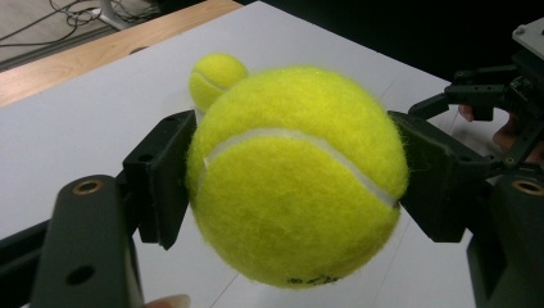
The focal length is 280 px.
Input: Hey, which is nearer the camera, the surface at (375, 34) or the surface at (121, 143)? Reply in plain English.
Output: Between the surface at (121, 143) and the surface at (375, 34), the nearer to the camera turns out to be the surface at (121, 143).
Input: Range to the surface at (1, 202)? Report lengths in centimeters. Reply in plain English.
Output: From the viewpoint of this photo, the surface at (1, 202) is 22 cm away.
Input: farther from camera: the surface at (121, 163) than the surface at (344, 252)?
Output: Yes
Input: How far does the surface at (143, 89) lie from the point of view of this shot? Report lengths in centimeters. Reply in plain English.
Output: The range from the camera to the surface at (143, 89) is 33 cm.
